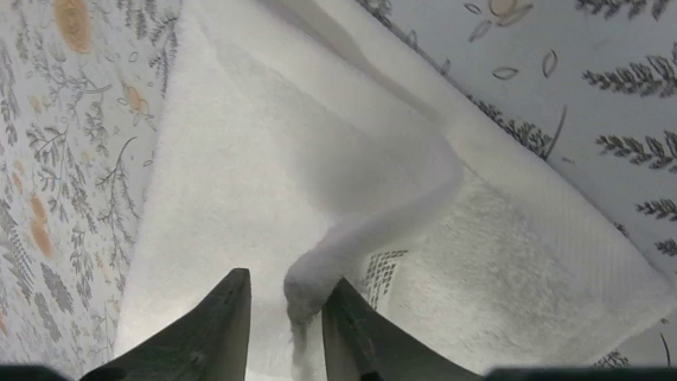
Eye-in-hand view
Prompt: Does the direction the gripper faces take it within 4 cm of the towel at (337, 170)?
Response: yes

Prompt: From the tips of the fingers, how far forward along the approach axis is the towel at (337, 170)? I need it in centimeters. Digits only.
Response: 5.4

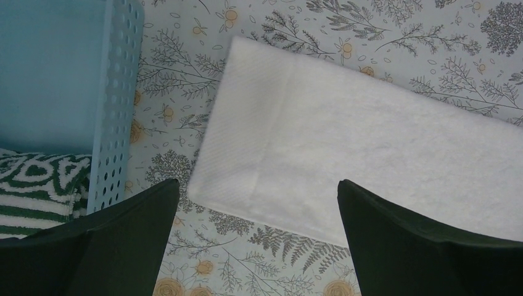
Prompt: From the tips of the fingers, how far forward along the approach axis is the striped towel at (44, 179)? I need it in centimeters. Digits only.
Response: 5.1

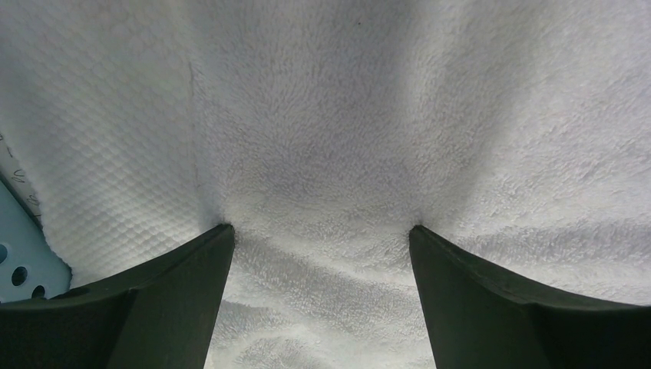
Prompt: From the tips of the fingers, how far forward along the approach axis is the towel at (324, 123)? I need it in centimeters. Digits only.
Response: 1.3

